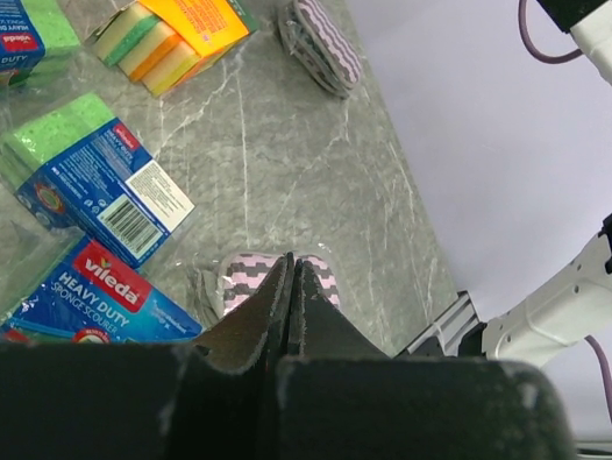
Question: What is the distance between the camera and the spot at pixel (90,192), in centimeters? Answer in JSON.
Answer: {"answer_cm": 30.5}

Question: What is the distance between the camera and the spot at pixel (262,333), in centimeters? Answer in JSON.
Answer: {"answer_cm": 8.7}

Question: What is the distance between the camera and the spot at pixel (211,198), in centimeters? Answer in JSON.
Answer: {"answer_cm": 46.6}

